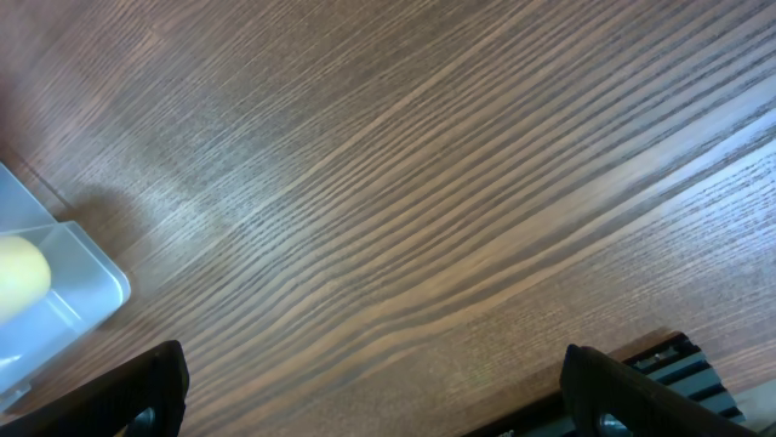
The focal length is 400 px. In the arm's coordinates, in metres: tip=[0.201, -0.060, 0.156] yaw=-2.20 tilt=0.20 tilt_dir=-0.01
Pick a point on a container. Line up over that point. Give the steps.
Container: at (61, 285)
Spot straight below the gripper: (416, 204)
Gap right in the image ≈ -0.282 m
Gap up in the image ≈ -0.077 m
Image right, in the arm's axes = (cos(yaw), sin(yaw)) = (cos(-2.20), sin(-2.20)) = (-0.589, -0.808)
Image up, in the arm's axes = (-sin(yaw), cos(yaw)) = (0.808, -0.589)
Move = gap right × image right + gap up × image up = -0.282 × (-0.589, -0.808) + (-0.077) × (0.808, -0.589) = (0.104, 0.273) m
Goal = tip + move = (0.201, -0.060) + (0.104, 0.273) = (0.305, 0.213) m
Distance to move = √(0.104² + 0.273²) = 0.292 m
Already lined up (within 0.02 m)? 0.292 ≥ 0.02, so no
